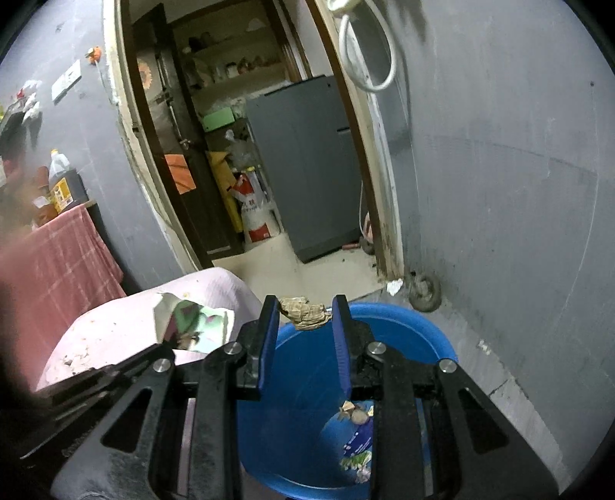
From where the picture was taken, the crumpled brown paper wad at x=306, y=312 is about 5.5 inches away.
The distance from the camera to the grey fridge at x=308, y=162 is 39.4 inches.
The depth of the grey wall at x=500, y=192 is 14.5 inches.
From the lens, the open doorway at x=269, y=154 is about 37.5 inches away.
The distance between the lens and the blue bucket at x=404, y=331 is 10.7 inches.
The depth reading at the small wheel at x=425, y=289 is 30.0 inches.
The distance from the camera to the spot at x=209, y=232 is 58.6 inches.
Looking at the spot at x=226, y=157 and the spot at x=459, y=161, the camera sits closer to the spot at x=459, y=161.
